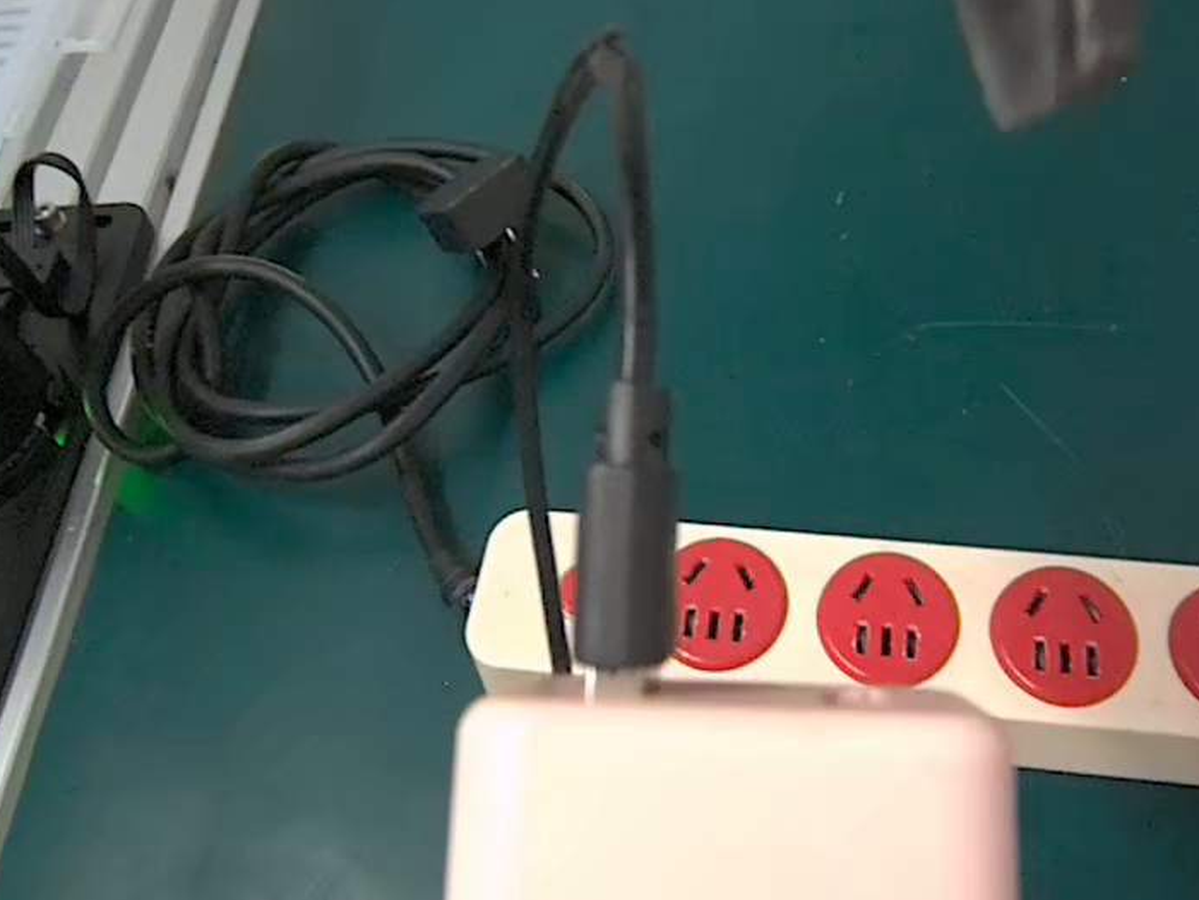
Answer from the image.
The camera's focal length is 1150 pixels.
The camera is 30.7 cm above the table.
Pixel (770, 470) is 0.0 cm above the table.
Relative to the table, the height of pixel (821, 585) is 3.1 cm.
